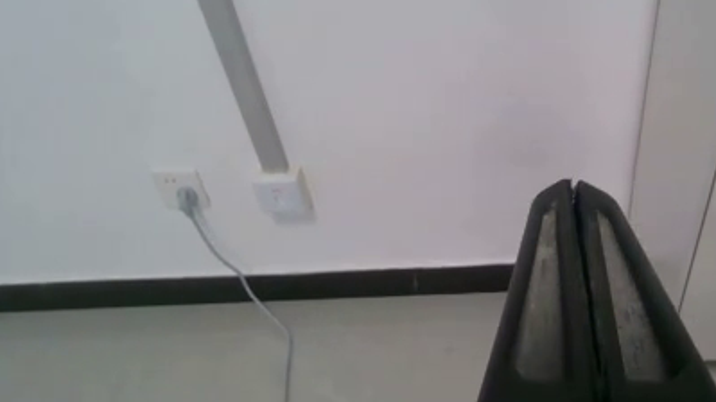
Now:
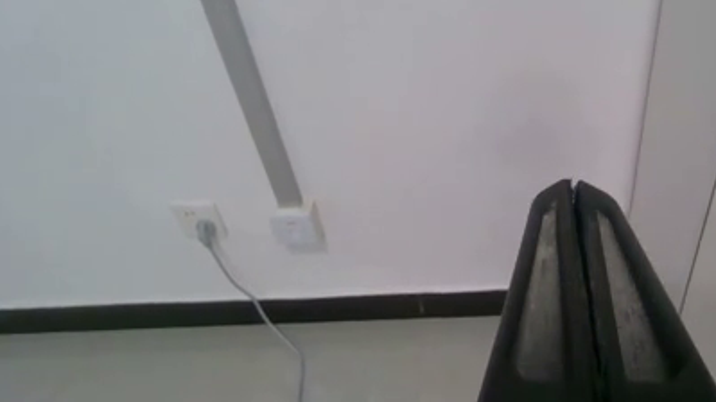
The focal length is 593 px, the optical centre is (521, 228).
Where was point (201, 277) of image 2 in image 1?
[184, 250]
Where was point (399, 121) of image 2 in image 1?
[390, 78]
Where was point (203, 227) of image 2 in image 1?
[185, 195]
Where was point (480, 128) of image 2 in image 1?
[475, 86]
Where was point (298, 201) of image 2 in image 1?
[284, 167]
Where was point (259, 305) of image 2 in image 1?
[245, 282]
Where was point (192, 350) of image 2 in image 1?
[175, 330]
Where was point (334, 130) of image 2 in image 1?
[321, 87]
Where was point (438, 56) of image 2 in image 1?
[431, 5]
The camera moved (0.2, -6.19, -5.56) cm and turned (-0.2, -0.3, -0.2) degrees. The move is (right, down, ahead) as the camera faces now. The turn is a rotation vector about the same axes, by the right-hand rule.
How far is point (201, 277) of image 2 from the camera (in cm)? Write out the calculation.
Match in image 1: (184, 250)
Lens distortion: small
With the camera's turn undone = (184, 250) rotated by (0.2, 0.3, 0.2) degrees = (188, 247)
Shift in y = 247 − 277 = -30 px
Pixels from centre = 247 − 228 = 19 px
Depth = (focal length × move down − pixels from centre × move ahead) / shift = (593 × (-6.19) − 19 × (-5.56)) / (-30) = (-3670.67 − (-105.64)) / (-30) = -3565.03 / (-30) = 118.8 cm
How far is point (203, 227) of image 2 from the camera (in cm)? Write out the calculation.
Match in image 1: (185, 195)
Lens distortion: small
With the camera's turn undone = (185, 195) rotated by (0.2, 0.3, 0.2) degrees = (189, 192)
Shift in y = 192 − 227 = -35 px
Pixels from centre = 192 − 228 = -36 px
Depth = (focal length × move down − pixels from centre × move ahead) / shift = (593 × (-6.19) − (-36) × (-5.56)) / (-35) = (-3670.67 − 200.16) / (-35) = -3870.83 / (-35) = 110.6 cm
